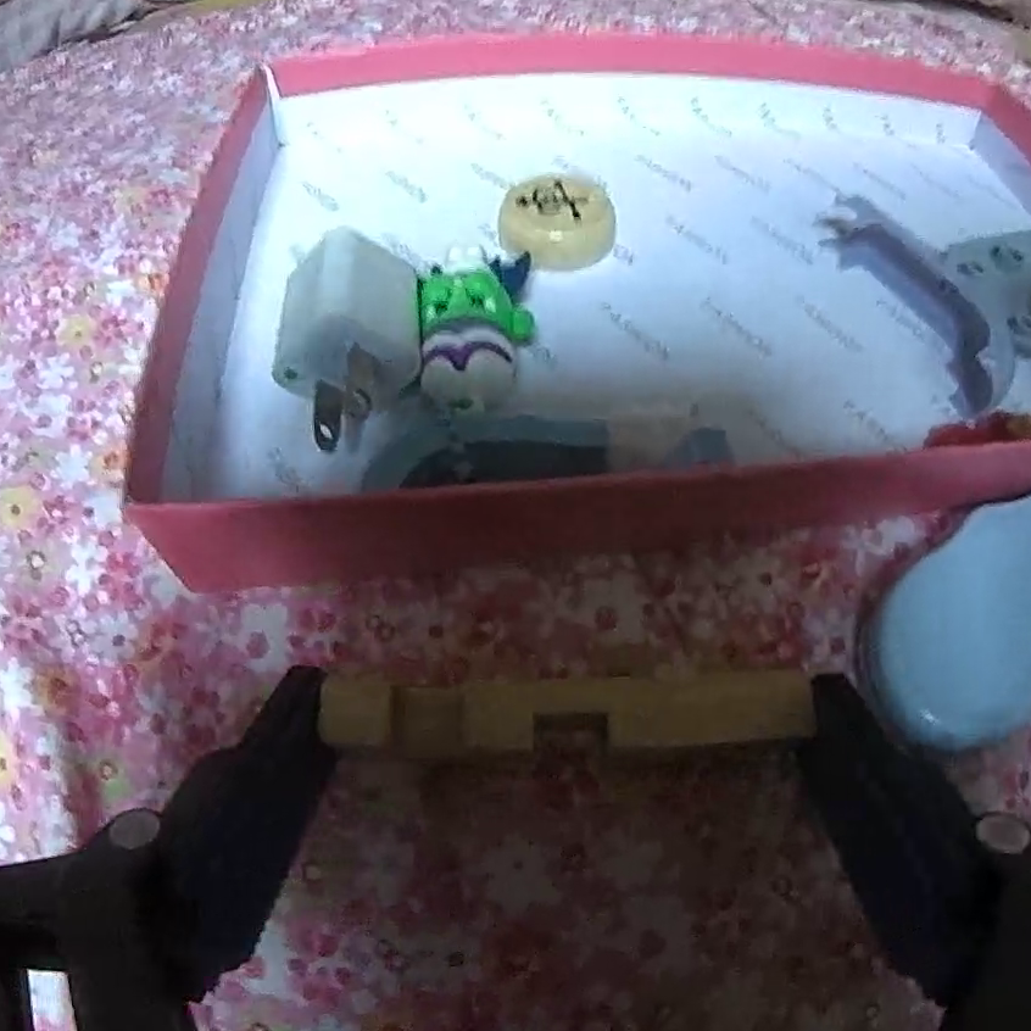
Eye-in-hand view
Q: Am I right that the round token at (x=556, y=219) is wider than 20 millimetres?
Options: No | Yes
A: Yes
